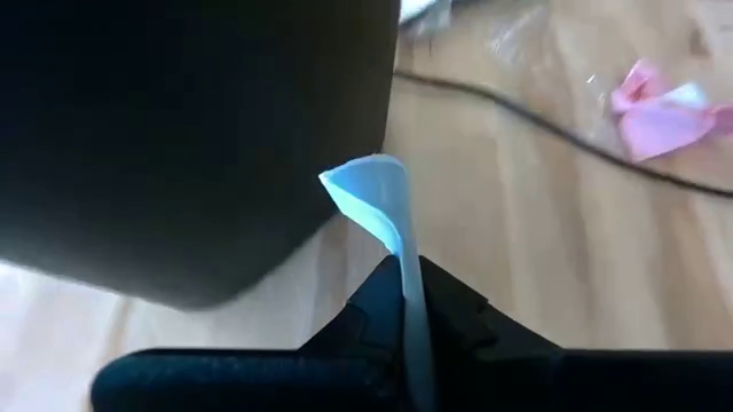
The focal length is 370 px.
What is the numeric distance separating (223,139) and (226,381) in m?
0.08

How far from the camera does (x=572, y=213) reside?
0.18 m

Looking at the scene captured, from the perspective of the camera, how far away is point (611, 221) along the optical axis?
0.580 ft

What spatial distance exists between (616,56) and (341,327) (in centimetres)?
25.1

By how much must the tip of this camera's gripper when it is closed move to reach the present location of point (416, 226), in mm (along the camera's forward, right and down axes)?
(69, 12, -11)

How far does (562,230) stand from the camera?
0.17m

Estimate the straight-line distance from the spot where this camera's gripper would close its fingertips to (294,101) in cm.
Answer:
6.0

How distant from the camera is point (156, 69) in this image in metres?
0.07

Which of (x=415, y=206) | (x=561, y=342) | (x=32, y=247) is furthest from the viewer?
(x=415, y=206)

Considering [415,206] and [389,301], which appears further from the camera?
[415,206]

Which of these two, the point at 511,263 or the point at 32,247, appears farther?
the point at 511,263

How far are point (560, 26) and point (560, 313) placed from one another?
0.610 ft

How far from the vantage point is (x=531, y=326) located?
0.16m

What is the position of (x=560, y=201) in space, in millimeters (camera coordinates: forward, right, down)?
(182, 94, -4)

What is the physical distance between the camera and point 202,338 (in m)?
0.16

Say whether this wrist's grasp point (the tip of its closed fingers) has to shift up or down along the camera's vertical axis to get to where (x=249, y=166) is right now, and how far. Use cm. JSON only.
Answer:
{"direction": "up", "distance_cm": 3.2}

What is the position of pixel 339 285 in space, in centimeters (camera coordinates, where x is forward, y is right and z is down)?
(16.6, -1.3, 3.4)

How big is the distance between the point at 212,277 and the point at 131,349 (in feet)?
0.18

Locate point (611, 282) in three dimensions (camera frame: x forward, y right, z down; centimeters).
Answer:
(16.4, 10.8, 3.3)

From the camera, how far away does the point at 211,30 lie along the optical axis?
0.08 metres

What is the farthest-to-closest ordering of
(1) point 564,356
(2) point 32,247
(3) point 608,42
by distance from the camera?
1. (3) point 608,42
2. (2) point 32,247
3. (1) point 564,356

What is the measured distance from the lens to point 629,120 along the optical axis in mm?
200

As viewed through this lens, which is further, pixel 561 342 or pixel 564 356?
pixel 561 342

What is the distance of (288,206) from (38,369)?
4.98 inches

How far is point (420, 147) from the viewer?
19.9 cm

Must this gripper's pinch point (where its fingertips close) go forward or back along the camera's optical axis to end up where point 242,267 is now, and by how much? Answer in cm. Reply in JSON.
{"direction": "forward", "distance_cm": 4.0}

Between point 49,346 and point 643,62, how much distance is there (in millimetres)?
343
